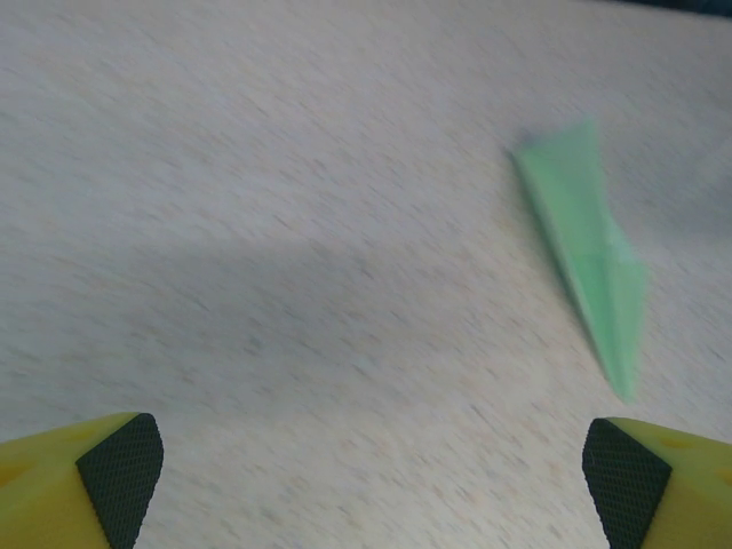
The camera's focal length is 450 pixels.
Tell me how far into the scene the spot at pixel (246,111) sits, measured from the camera. The camera sees the spot at pixel (246,111) at a depth of 13.3 inches.
Is the plane located at (589,252) less than 9.8 inches out from the lens? (yes/no) no
Order the spot at pixel (495,72) and the spot at pixel (130,113) by distance to the camera: which is closest? When the spot at pixel (495,72) and the spot at pixel (130,113) are compared by distance to the camera, the closer is the spot at pixel (130,113).
Compute the depth of the spot at pixel (710,271) in camera coordinates. The estimated depth of the spot at pixel (710,271) from the camera is 13.6 inches.
Tell me the distance from the camera to the spot at pixel (715,235). The depth of the spot at pixel (715,235) is 14.4 inches.
What distance separates the spot at pixel (268,207) from the camera? The camera's distance to the spot at pixel (268,207) comes out to 11.9 inches.
distance camera the spot at pixel (363,237) The camera's distance to the spot at pixel (363,237) comes out to 12.0 inches.
